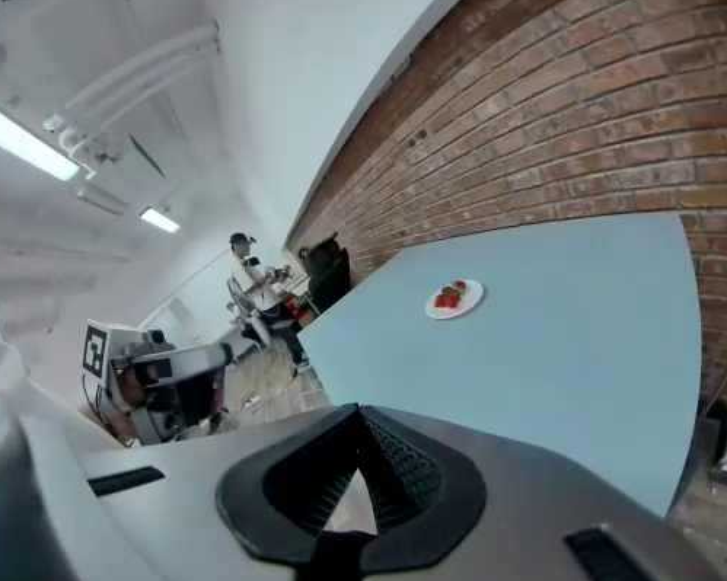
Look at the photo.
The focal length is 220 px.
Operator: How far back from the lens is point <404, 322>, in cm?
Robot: Roughly 60.6 centimeters from the viewpoint.
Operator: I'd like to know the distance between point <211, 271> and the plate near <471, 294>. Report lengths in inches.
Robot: 182.7 inches
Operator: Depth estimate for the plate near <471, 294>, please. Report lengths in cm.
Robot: It's 50.9 centimeters away.
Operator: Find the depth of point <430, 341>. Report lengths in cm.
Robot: 47.7 centimeters from the camera.
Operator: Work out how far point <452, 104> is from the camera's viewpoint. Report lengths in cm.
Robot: Somewhere near 56.0 centimeters.
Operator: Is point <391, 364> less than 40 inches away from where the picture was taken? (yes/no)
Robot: yes
